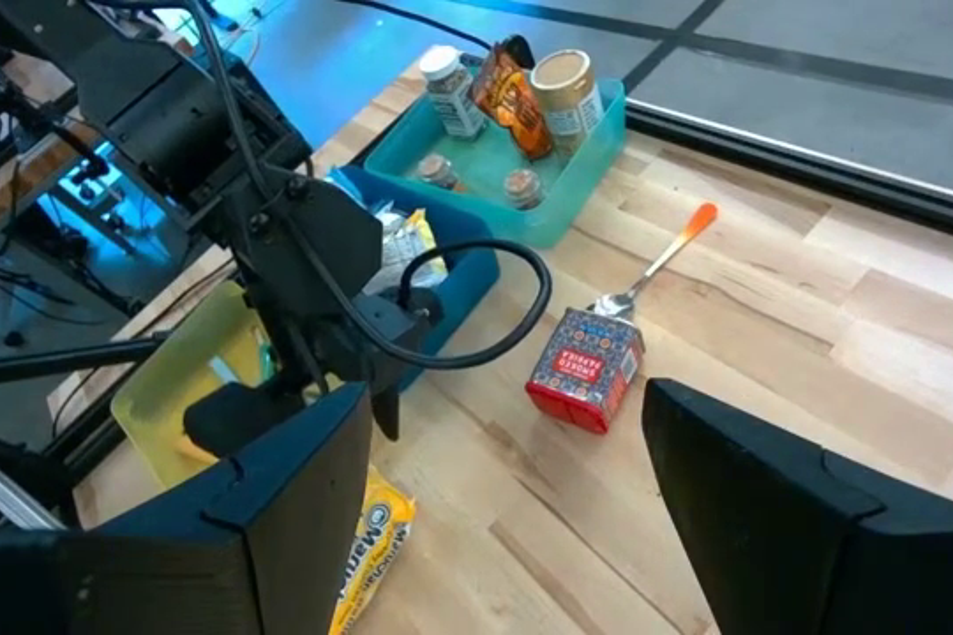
The gap between the jaw tips and the small red carton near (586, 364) is about 34.6 cm.
The blue bin near (473, 265) lies ahead of the gripper tips, along the gripper axis, by 42.6 cm.
From the fingertips, the distance to the orange-handled spoon comes to 41.2 cm.
